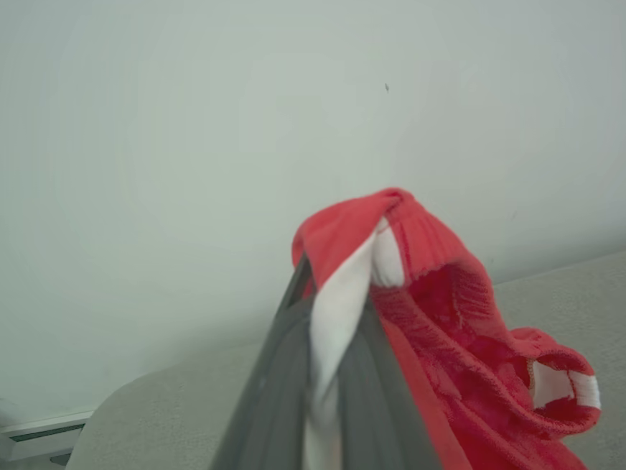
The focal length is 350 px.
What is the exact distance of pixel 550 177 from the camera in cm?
45.0

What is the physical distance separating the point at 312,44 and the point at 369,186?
18.2 cm

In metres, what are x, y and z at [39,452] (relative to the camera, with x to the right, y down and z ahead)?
(-0.536, 0.426, 0.689)

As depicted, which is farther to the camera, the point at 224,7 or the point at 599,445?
the point at 224,7

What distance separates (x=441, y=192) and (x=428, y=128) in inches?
3.72

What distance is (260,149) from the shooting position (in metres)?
0.42

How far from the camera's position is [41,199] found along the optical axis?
0.45 meters

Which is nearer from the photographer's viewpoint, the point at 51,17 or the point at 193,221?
the point at 51,17

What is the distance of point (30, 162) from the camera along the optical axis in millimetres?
421

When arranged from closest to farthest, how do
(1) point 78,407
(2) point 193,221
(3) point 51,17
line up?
(3) point 51,17 < (2) point 193,221 < (1) point 78,407

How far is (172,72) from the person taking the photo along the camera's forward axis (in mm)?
364

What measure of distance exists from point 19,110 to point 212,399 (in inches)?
15.38

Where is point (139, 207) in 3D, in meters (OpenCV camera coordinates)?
(-0.229, -0.037, 0.466)

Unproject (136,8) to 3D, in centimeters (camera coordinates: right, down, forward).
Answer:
(-17.2, -22.0, 32.7)

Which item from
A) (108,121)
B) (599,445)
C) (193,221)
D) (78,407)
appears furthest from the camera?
(78,407)

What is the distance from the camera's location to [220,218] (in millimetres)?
479

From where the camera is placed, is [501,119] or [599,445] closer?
[599,445]

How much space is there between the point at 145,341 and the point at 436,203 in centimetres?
54.1

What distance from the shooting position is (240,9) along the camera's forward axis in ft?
1.09

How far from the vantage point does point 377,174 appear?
442mm

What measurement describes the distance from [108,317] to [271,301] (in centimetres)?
27.2

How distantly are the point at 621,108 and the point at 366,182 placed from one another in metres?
0.32

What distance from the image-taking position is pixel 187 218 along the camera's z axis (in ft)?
1.57
